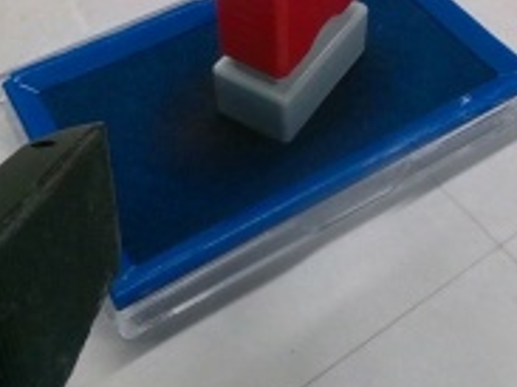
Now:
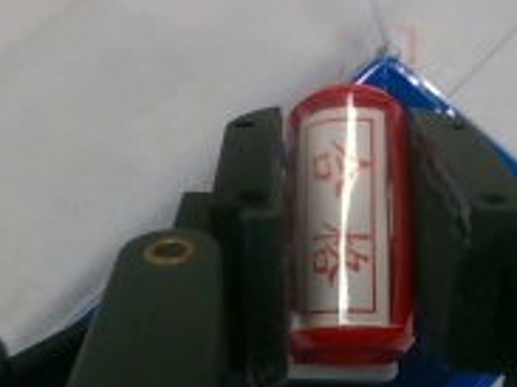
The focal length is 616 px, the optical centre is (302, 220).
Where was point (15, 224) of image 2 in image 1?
[34, 14]
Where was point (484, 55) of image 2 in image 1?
out of view
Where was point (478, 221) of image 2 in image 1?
moved
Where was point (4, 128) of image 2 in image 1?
out of view
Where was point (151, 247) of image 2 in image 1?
on the gripper
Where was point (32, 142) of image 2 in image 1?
out of view
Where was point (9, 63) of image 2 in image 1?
out of view
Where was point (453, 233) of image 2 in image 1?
on the gripper
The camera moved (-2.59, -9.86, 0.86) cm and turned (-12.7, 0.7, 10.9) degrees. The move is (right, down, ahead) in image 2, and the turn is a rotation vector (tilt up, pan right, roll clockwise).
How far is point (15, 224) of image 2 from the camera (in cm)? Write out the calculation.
Same point in image 1: (34, 14)
Lens distortion: small
With the camera's turn undone = (34, 14) rotated by (12.7, -0.7, -10.9) degrees = (-53, -90)
Shift in y = -90 - 224 = -314 px
Pixels from centre = -90 - 220 = -310 px
Depth = (focal length * move down - pixels from centre * move ahead) / shift = (616 * (-9.86) - (-310) * 0.86) / (-314) = (-6073.76 - (-266.6)) / (-314) = -5807.16 / (-314) = 18.5 cm
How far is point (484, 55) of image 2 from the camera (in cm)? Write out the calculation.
Same point in image 1: out of view, so can't triangulate
Depth by eye ≈ 19.2 cm
